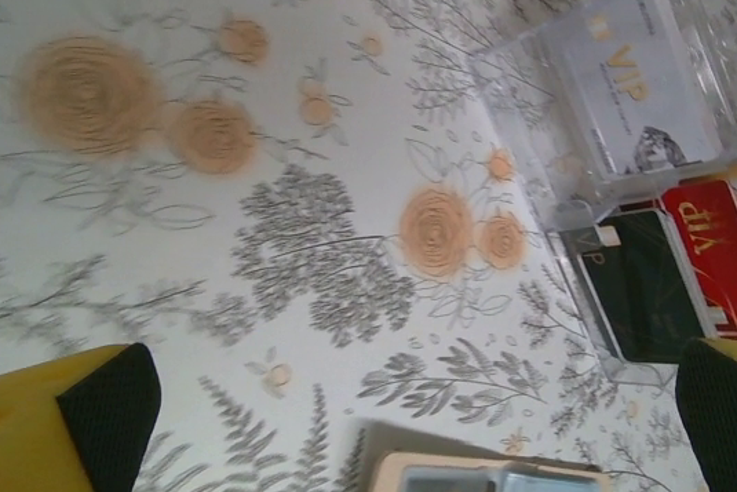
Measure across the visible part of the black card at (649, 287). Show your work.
Physical size ≈ 4.5 cm
Edges: (601, 302), (682, 278)
Size in pixels = √((682 − 601)² + (302 − 278)²) = 84 px
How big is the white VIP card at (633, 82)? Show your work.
Physical size ≈ 8.4 cm
Edges: (605, 3), (664, 168)
Size in pixels = √((664 − 605)² + (168 − 3)²) = 175 px
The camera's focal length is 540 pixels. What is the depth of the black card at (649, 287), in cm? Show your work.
Distance = focal length × physical size ÷ size in pixels = 540 × 4.5 ÷ 84 = 28.9 cm
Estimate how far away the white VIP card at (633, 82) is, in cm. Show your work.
Distance = focal length × physical size ÷ size in pixels = 540 × 8.4 ÷ 175 = 25.9 cm
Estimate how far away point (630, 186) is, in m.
0.27
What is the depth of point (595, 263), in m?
0.28
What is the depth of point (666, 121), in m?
0.25
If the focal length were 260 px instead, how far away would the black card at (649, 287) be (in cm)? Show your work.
Distance = focal length × physical size ÷ size in pixels = 260 × 4.5 ÷ 84 = 13.9 cm
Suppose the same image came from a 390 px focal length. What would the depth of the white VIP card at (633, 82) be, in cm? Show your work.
Distance = focal length × physical size ÷ size in pixels = 390 × 8.4 ÷ 175 = 18.7 cm
